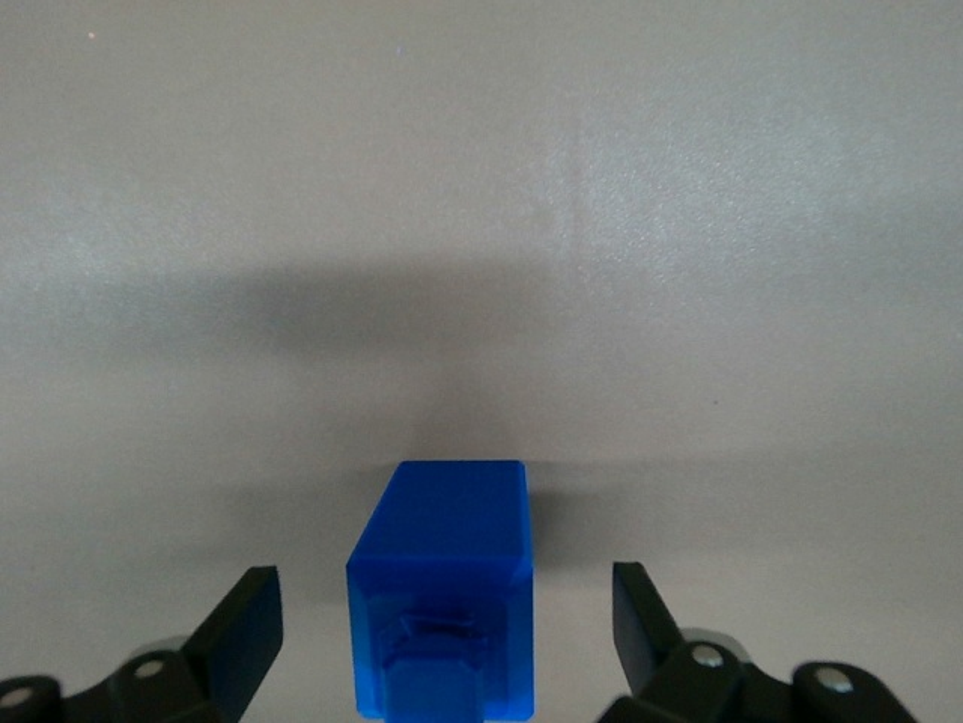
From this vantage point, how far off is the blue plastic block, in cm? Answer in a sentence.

It's about 14.3cm away.

